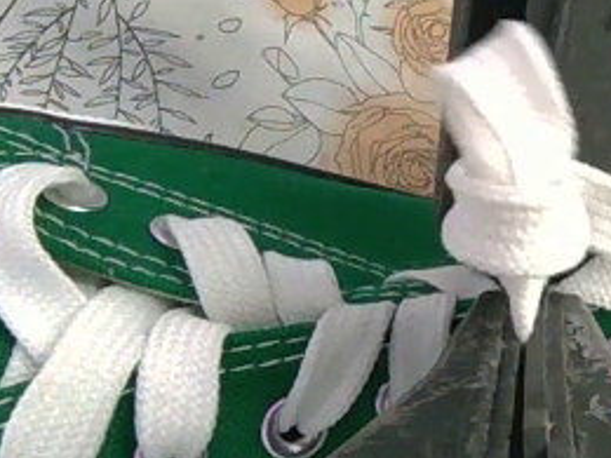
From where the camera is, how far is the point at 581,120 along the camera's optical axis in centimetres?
12.9

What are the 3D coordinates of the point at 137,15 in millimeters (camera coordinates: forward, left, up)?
(237, 36, 48)

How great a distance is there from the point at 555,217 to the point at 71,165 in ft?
0.279

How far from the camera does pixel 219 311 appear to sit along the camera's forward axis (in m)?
0.154

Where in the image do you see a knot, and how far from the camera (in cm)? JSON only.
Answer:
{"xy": [511, 177], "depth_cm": 12.2}

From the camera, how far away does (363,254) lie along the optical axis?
7.16 inches

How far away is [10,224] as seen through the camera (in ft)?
0.507

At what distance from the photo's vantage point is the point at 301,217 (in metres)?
0.186

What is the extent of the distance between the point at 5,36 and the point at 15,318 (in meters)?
0.093

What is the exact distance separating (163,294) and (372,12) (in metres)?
0.125

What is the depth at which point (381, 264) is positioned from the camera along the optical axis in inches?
7.14

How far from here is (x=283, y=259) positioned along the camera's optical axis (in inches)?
6.33

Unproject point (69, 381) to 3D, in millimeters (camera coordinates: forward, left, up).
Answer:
(143, 29, -20)

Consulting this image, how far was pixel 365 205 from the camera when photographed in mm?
193
